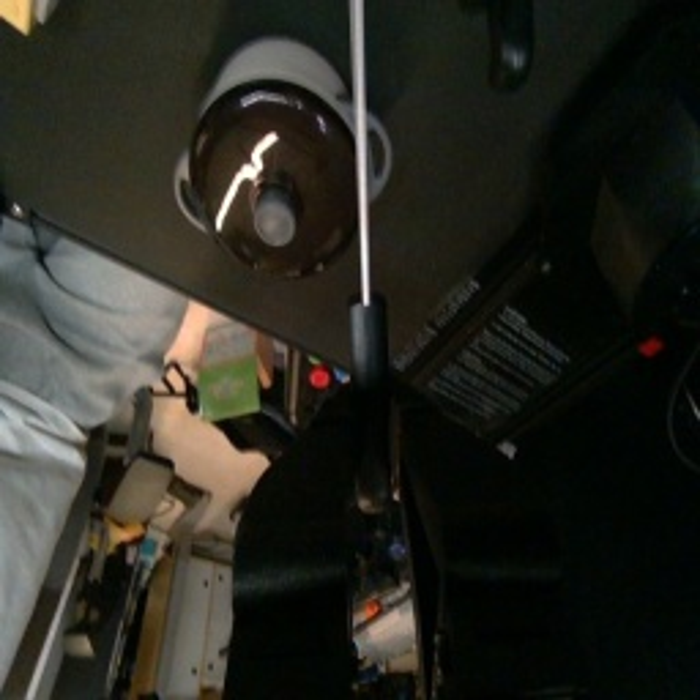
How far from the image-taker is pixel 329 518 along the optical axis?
0.075 metres

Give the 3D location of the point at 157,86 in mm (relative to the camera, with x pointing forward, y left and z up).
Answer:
(305, 140, 142)

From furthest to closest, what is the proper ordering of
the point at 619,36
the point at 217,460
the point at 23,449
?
the point at 217,460 > the point at 23,449 > the point at 619,36

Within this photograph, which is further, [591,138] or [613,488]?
[613,488]

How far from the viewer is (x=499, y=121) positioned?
12.46 inches

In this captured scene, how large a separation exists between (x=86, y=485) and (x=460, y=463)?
114.5cm

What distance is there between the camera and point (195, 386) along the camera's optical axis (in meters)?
1.829

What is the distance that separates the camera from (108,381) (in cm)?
74.7

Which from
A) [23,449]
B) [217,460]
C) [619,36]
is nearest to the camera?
[619,36]

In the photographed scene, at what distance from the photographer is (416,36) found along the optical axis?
0.928 ft

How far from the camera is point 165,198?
36.4 centimetres

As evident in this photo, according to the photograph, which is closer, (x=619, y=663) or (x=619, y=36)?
(x=619, y=36)

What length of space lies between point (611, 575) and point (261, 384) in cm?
124.1

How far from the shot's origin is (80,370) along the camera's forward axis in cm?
71.4

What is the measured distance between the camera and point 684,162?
280mm

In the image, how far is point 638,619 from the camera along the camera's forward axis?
410mm

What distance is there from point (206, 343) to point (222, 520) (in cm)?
144.6

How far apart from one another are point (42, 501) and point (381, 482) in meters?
0.836

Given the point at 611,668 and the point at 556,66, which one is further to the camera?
the point at 611,668

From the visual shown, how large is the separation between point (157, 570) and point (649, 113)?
10.602ft

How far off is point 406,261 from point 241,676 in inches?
13.94

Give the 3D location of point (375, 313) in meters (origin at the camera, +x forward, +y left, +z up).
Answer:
(0.125, -0.007, 0.008)

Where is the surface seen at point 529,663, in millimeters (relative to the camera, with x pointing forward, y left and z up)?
(64, -27, -36)
